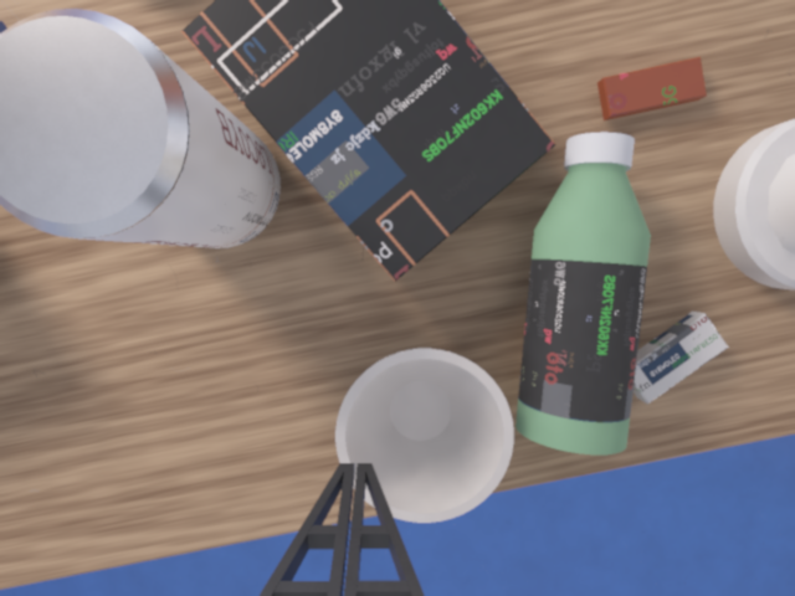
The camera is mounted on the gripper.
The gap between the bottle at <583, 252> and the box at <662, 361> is 0.9 centimetres.
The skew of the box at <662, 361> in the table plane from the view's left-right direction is 37 deg.
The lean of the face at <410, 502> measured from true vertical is 13 deg.
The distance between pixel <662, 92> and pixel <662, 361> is 14.0 centimetres.
